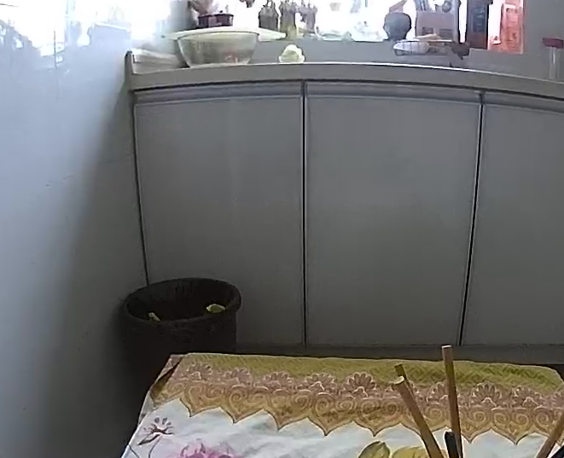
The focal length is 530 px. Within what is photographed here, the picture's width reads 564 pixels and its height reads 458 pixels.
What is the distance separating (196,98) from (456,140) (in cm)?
59.9

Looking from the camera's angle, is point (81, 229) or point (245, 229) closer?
point (81, 229)

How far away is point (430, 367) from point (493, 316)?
2.033 ft

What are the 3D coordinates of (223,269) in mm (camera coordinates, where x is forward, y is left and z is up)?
(1281, 144, -96)

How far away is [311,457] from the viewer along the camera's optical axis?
57.2 cm

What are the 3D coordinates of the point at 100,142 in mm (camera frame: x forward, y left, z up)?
(1031, 372, 186)

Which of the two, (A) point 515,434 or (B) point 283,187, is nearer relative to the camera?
(A) point 515,434

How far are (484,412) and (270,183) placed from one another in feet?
2.421

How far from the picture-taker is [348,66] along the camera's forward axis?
3.701 feet

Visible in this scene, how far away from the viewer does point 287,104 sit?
1.169 meters

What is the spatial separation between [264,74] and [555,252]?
2.706 ft

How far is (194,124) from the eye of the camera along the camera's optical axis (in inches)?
47.13

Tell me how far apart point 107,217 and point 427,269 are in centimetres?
74.7

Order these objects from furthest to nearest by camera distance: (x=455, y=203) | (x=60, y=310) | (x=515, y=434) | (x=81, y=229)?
(x=455, y=203)
(x=81, y=229)
(x=60, y=310)
(x=515, y=434)

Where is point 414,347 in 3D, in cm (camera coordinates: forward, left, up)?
(130.4, -34.1, -30.2)

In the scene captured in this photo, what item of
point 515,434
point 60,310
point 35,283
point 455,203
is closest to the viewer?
point 515,434

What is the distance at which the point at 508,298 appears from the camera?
124.4cm

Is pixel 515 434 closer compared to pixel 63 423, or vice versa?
pixel 515 434

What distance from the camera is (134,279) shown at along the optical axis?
3.996 feet

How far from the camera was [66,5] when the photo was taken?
0.834m

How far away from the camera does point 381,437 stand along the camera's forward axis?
605 mm

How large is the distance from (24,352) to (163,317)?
504 mm

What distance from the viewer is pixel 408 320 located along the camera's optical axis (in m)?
1.281
